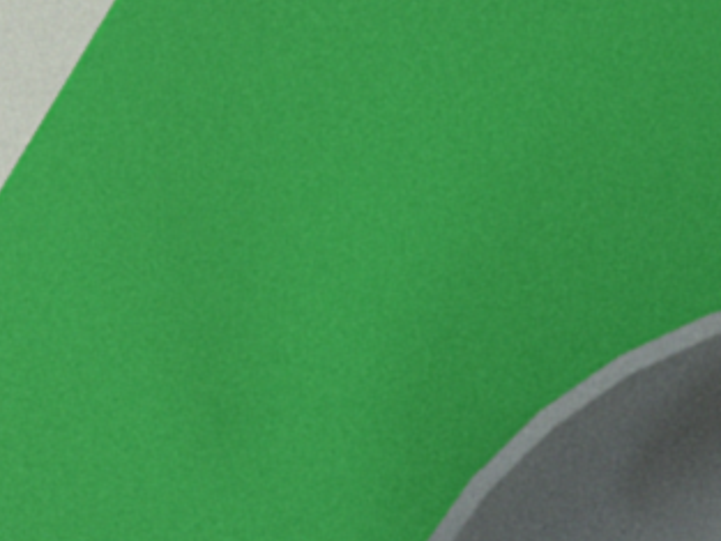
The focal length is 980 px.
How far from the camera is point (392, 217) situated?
185mm

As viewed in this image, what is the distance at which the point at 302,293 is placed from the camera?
0.614 ft

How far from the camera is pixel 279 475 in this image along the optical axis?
0.627 feet

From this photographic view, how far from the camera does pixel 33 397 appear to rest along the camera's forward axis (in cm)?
19.0

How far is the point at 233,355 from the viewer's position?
189 millimetres
